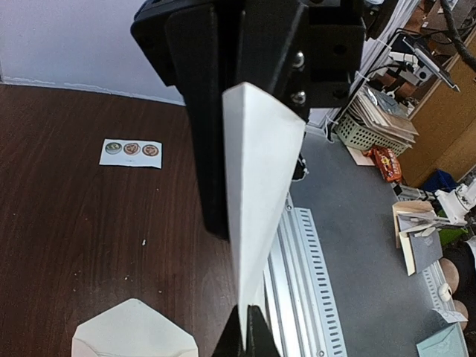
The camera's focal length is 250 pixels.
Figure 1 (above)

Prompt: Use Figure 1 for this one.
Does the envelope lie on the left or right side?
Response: left

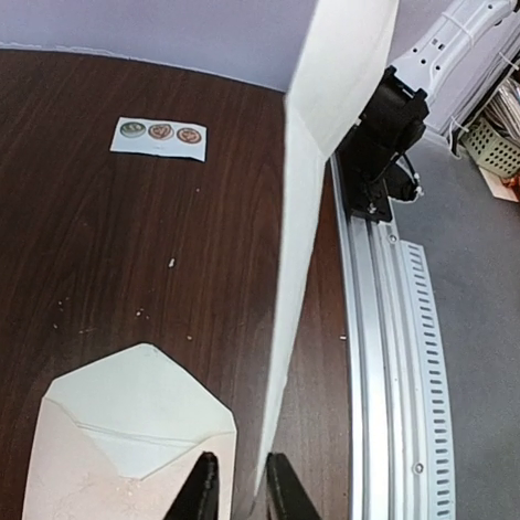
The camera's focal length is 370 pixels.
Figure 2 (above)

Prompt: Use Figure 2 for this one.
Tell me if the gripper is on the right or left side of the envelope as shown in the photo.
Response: right

